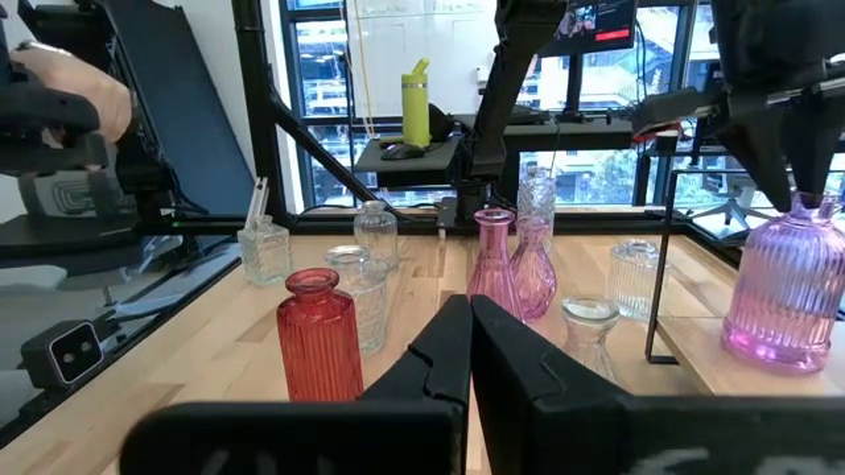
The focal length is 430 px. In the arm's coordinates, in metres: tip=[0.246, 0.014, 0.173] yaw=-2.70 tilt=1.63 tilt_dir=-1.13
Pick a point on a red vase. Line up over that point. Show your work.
Red vase: at (314, 316)
Spot straight below the gripper: below the image
Error right in the image ~ -0.088 m
Error up in the image ~ 0.147 m
Image right, in the arm's axes = (cos(yaw), sin(yaw)) = (cos(-2.70), sin(-2.70)) = (-0.904, -0.427)
Image up, in the arm's axes = (-sin(yaw), cos(yaw)) = (0.427, -0.904)
Move = error right * image right + error up * image up = -0.088 * (-0.904, -0.427) + 0.147 * (0.427, -0.904) = (0.142, -0.095) m
Goal = tip + move = (0.246, 0.014) + (0.142, -0.095) = (0.388, -0.081) m
Distance to move = sqrt(0.142**2 + (-0.095)**2) = 0.171 m
Lined up already (within 0.02 m)? 0.171 >= 0.02, so no
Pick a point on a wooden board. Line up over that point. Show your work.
Wooden board: at (209, 356)
Spot straight below the gripper: below the image
Error right in the image ~ -0.240 m
Error up in the image ~ 0.275 m
Image right, in the arm's axes = (cos(yaw), sin(yaw)) = (cos(-2.70), sin(-2.70)) = (-0.904, -0.427)
Image up, in the arm's axes = (-sin(yaw), cos(yaw)) = (0.427, -0.904)
Move = error right * image right + error up * image up = -0.240 * (-0.904, -0.427) + 0.275 * (0.427, -0.904) = (0.334, -0.146) m
Goal = tip + move = (0.246, 0.014) + (0.334, -0.146) = (0.580, -0.132) m
Distance to move = sqrt(0.334**2 + (-0.146)**2) = 0.365 m
Lined up already (within 0.02 m)? 0.365 >= 0.02, so no
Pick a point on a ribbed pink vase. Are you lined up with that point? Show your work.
Ribbed pink vase: at (790, 285)
Spot straight below the gripper: below the image
Error right in the image ~ 0.231 m
Error up in the image ~ 0.168 m
Image right, in the arm's axes = (cos(yaw), sin(yaw)) = (cos(-2.70), sin(-2.70)) = (-0.904, -0.427)
Image up, in the arm's axes = (-sin(yaw), cos(yaw)) = (0.427, -0.904)
Move = error right * image right + error up * image up = 0.231 * (-0.904, -0.427) + 0.168 * (0.427, -0.904) = (-0.137, -0.251) m
Goal = tip + move = (0.246, 0.014) + (-0.137, -0.251) = (0.109, -0.237) m
Distance to move = sqrt((-0.137)**2 + (-0.251)**2) = 0.286 m
Lined up (within 0.02 m)? 0.286 >= 0.02, so no
